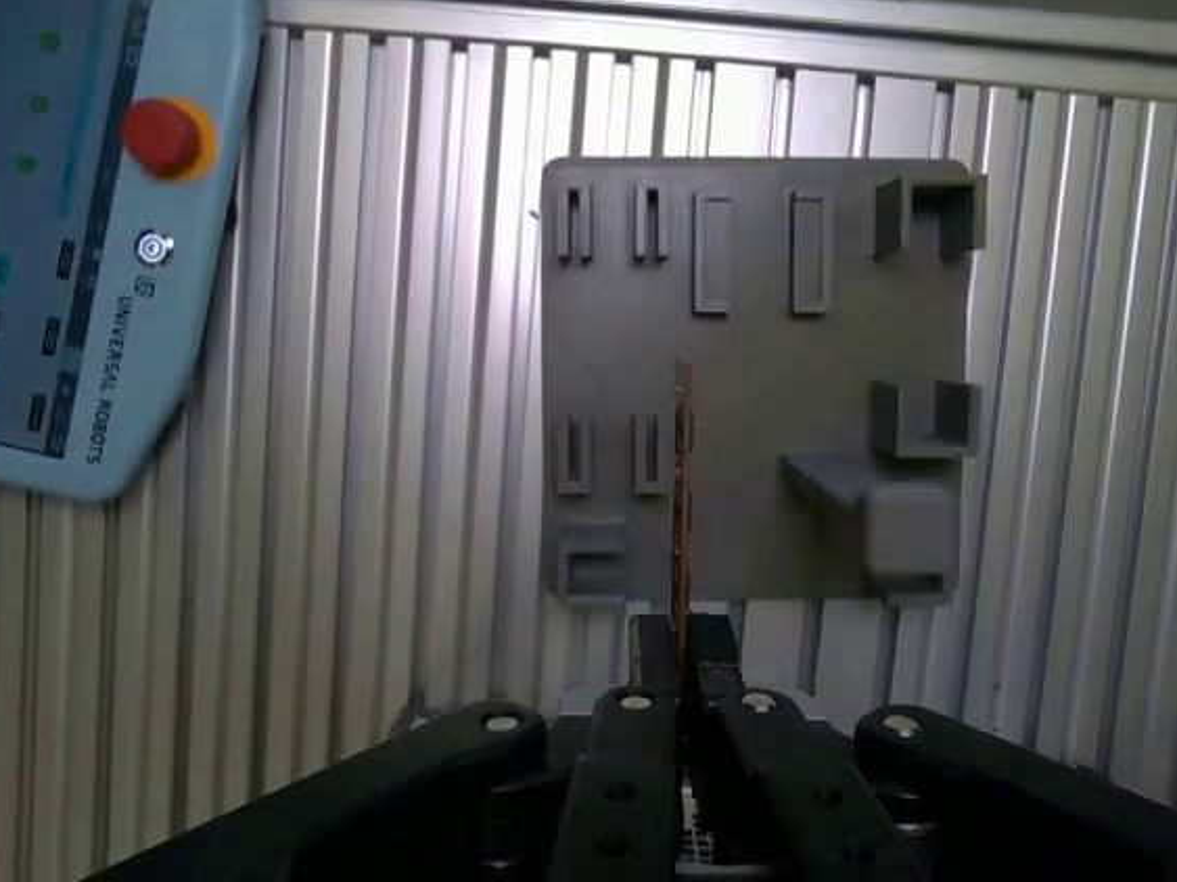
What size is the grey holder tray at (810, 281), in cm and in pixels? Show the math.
Physical size ≈ 21.3 cm
Opposite edges: (763, 161), (763, 596)
Apparent size = 596 - 161 = 435 px
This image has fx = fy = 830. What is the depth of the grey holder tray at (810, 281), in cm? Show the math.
Distance from the camera = focal length * physical size / apparent size = 830 * 21.3 / 435 = 40.6 cm
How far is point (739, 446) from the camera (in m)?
0.40
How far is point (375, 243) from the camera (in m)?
0.40
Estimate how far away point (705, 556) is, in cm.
41.0
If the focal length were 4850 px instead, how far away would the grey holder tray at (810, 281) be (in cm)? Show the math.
Distance from the camera = focal length * physical size / apparent size = 4850 * 21.3 / 435 = 237.5 cm
